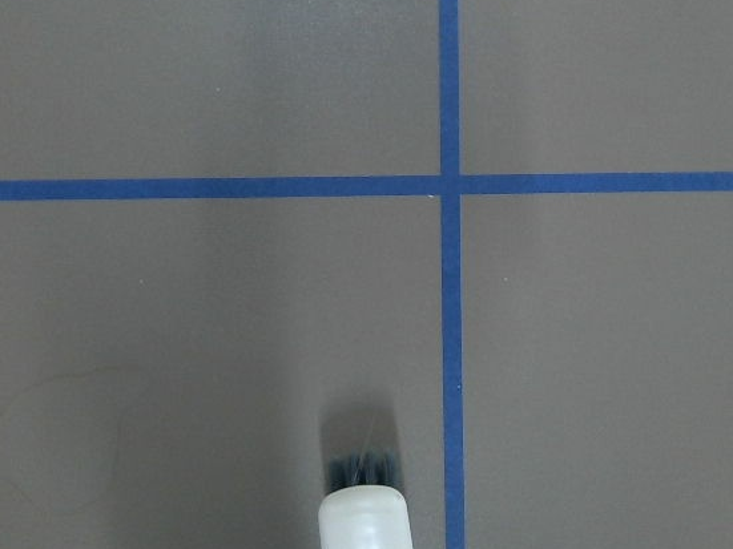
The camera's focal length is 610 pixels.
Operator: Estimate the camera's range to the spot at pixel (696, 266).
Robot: Approximately 31.2 centimetres.
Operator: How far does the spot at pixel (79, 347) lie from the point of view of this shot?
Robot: Approximately 30.5 centimetres.
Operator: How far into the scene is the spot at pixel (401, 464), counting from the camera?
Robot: Approximately 30.9 centimetres.
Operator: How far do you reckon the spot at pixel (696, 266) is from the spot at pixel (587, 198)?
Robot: Approximately 6.6 centimetres.
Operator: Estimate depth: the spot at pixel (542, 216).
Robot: Approximately 31.0 centimetres.
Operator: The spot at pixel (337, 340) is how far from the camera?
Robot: Approximately 30.8 centimetres.
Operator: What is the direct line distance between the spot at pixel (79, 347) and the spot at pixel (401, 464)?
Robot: Approximately 17.0 centimetres.
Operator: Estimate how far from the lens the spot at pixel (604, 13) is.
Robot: Approximately 31.0 centimetres.
